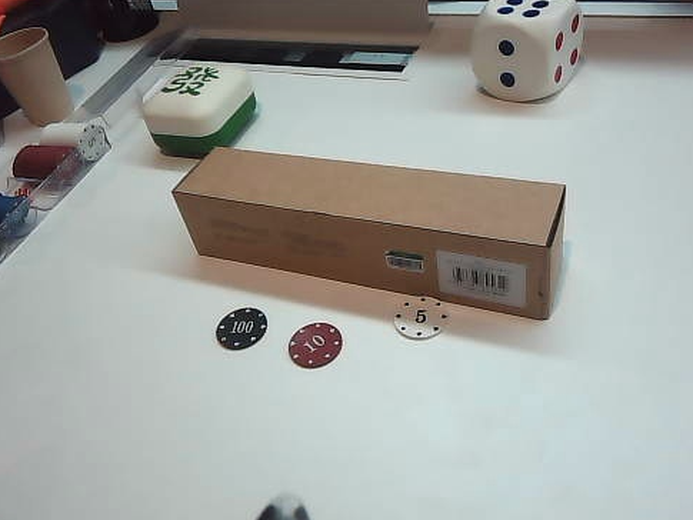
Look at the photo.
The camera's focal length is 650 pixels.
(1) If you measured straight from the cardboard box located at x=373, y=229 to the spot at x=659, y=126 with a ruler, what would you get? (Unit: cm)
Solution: 30 cm
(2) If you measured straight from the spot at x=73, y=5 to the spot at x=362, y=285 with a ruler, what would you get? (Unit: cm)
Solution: 62 cm
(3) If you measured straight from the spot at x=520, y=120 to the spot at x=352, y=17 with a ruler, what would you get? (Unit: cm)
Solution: 30 cm
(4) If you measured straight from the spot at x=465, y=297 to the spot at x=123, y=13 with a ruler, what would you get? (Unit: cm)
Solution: 71 cm
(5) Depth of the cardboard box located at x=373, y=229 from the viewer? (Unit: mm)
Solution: 448 mm
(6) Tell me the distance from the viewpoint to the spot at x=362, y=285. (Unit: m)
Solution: 0.49 m
